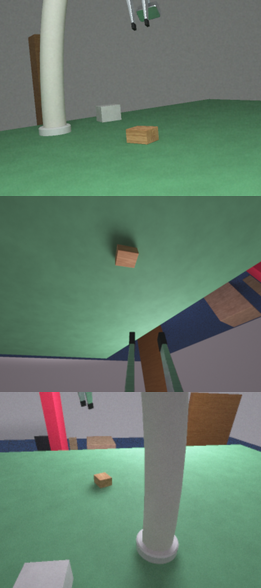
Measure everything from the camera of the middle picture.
<question>How far off is the surface at <49, 334> from whoever took this picture?</question>
<answer>0.613 meters</answer>
<question>Which is the closer of the two, the surface at <201, 242> or the surface at <173, 211>?</question>
<answer>the surface at <173, 211></answer>
<question>Say whether the surface at <46, 233> is located less than 0.6 meters from the camera that shot this. True or false?</question>
<answer>true</answer>
<question>The block at pixel <126, 256> — depth?</question>
<answer>0.296 meters</answer>
<question>Which has more distance from the camera: the surface at <101, 239> or the surface at <128, 333>?</question>
<answer>the surface at <128, 333></answer>
<question>What is the depth value of the surface at <54, 335>?</question>
<answer>0.623 meters</answer>
<question>How far is the surface at <173, 211> away from the block at pixel <126, 256>?</question>
<answer>0.145 meters</answer>
